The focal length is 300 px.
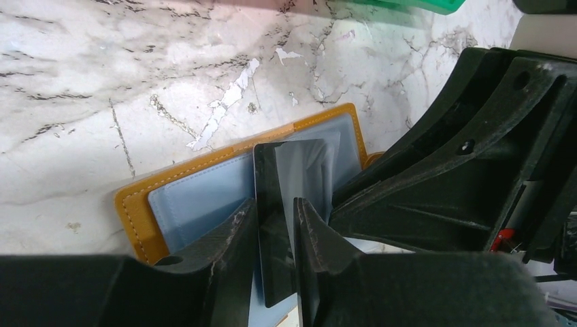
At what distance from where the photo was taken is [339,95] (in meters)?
0.202

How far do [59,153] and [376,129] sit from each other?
7.82 inches

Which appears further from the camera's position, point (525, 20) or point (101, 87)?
point (525, 20)

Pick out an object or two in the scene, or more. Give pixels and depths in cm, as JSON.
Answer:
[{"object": "dark card", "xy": [269, 184], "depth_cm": 15.5}]

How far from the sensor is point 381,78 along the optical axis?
0.233 m

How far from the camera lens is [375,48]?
0.227 m

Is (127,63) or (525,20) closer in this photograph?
(127,63)

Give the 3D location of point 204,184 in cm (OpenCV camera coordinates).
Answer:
(-4.1, 0.8, 13.9)

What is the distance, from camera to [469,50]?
6.16 inches

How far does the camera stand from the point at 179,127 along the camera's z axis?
13.3 cm

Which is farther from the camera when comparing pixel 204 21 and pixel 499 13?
pixel 499 13

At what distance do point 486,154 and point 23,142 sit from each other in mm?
179

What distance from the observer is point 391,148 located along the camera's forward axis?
173 mm

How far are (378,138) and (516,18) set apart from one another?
44.8 centimetres

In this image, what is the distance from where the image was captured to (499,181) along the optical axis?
0.440 feet

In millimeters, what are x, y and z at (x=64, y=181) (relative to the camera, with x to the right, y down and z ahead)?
(-83, 5, 106)

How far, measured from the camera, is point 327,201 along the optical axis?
0.598 feet
